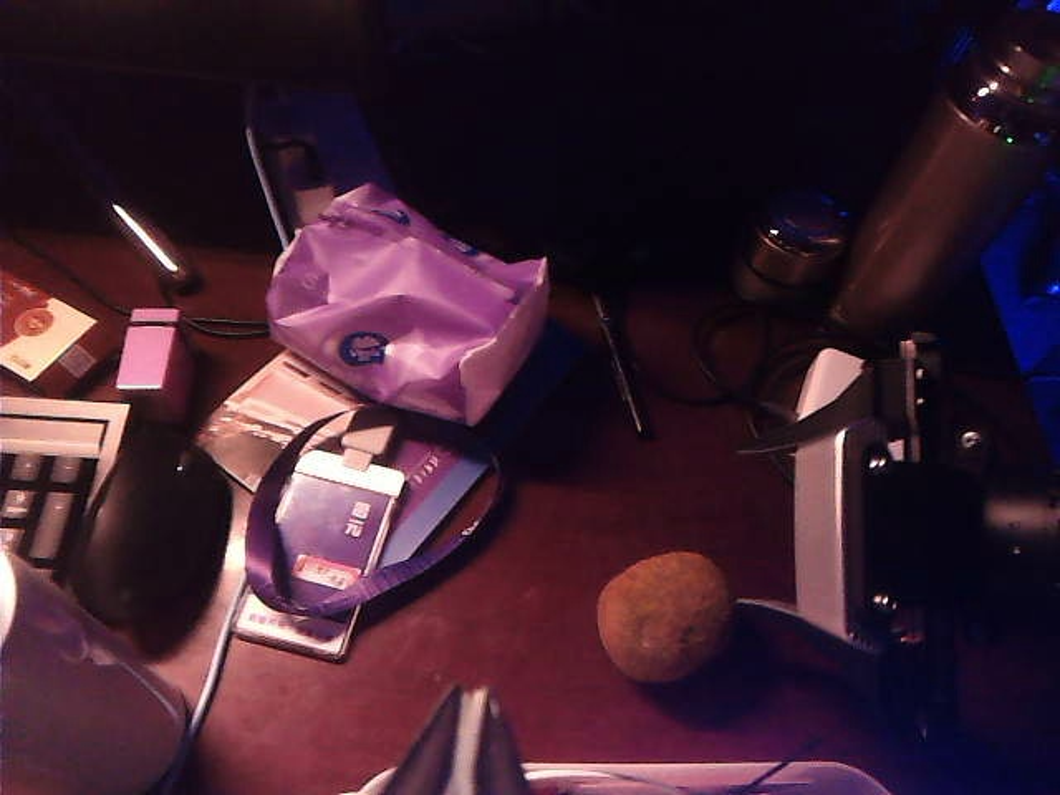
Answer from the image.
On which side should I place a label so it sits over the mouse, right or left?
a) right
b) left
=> b) left
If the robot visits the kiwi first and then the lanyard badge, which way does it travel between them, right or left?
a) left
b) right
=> a) left
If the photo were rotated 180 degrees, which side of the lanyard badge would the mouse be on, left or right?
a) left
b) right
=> b) right
